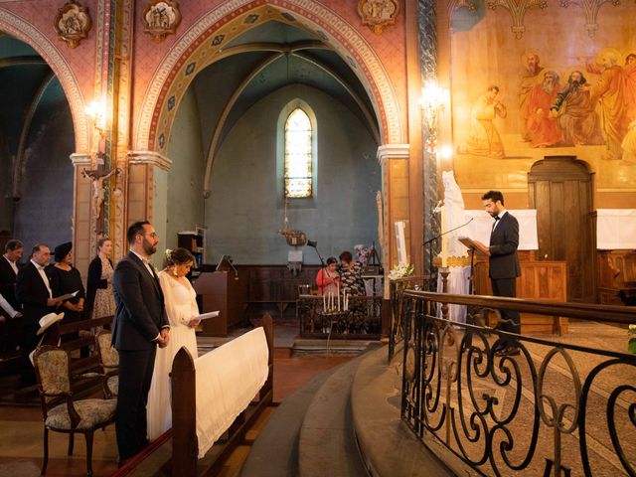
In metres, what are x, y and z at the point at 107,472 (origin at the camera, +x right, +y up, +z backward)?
(-1.48, -1.65, -3.32)

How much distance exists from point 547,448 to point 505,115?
6744mm

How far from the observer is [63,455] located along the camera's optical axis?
3.61m

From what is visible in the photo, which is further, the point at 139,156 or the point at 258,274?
the point at 258,274

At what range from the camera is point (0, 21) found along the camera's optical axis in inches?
355

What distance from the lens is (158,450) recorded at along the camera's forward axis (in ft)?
9.11

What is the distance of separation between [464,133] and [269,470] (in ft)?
21.8

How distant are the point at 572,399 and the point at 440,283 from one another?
2.91 m

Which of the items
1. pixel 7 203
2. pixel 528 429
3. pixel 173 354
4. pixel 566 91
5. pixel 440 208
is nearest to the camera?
pixel 528 429

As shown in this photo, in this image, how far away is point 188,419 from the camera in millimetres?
2582

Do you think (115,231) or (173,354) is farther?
(115,231)

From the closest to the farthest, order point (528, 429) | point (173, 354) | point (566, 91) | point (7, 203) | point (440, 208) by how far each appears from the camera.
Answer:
point (528, 429) → point (173, 354) → point (440, 208) → point (566, 91) → point (7, 203)

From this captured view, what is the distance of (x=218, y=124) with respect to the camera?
1377 cm

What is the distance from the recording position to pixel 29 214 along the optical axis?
42.9ft

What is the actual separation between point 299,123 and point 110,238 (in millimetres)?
7736

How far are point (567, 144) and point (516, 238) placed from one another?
4.37 metres

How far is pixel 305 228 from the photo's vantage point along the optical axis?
14.0m

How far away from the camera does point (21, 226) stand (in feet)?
42.7

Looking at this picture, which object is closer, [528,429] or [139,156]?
[528,429]

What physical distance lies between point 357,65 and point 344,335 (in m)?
4.82

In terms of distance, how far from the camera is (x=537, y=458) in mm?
2395

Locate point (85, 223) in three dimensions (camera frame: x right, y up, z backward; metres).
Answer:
(-4.22, 0.28, -8.58)

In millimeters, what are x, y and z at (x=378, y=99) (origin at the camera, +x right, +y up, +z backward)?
(1072, 2472, -8406)
